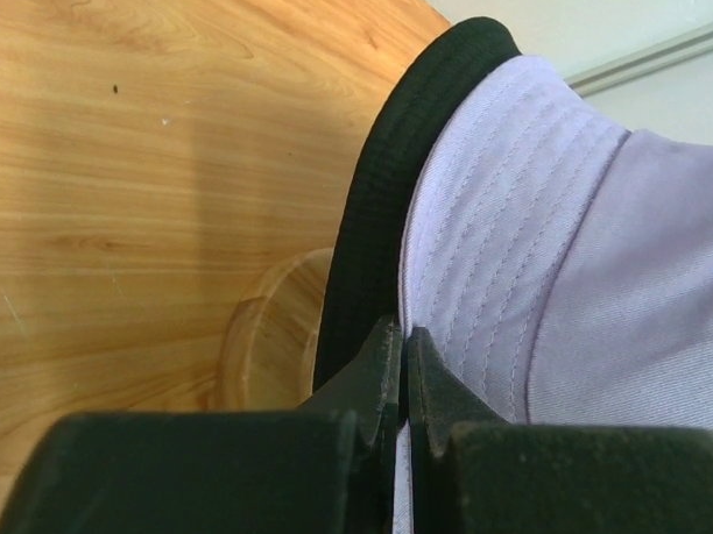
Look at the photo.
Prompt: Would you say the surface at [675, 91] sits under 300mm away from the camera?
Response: No.

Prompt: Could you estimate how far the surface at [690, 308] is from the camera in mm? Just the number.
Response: 134

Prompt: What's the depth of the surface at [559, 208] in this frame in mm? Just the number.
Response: 155

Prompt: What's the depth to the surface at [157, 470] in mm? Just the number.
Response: 34

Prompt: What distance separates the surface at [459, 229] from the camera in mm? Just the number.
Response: 150

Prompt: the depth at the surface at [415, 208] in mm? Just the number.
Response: 141

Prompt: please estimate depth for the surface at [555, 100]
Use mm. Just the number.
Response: 170

